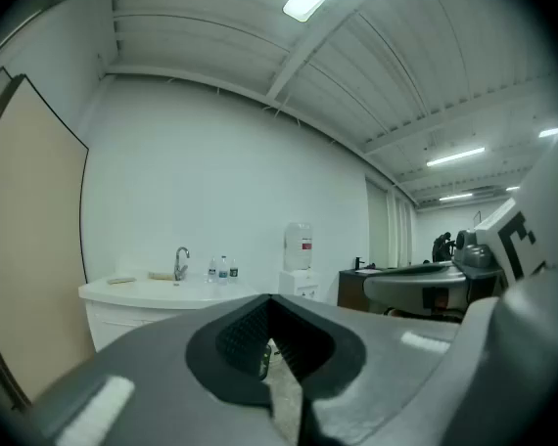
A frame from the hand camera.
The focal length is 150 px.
Operator: Which of point [264, 191] and point [226, 263] is the camera farther from?
Robot: point [264, 191]
Operator: Length of the straight line joining point [226, 263] and point [302, 276] (feet)?
Robot: 2.1 ft
Operator: How much larger is the depth of point [327, 138] than that of point [302, 276] (feet)?
Robot: 2.8 ft
